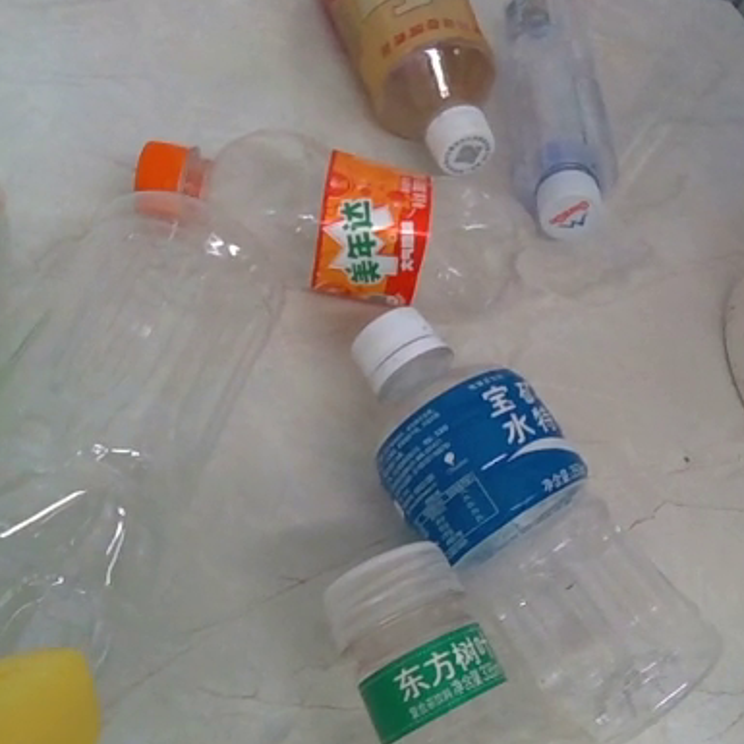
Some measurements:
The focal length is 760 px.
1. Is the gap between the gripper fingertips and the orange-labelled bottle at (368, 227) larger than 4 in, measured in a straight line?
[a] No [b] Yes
b
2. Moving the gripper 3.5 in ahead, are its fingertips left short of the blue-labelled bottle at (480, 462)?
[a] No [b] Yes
b
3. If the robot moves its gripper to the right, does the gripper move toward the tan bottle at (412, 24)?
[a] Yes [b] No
b
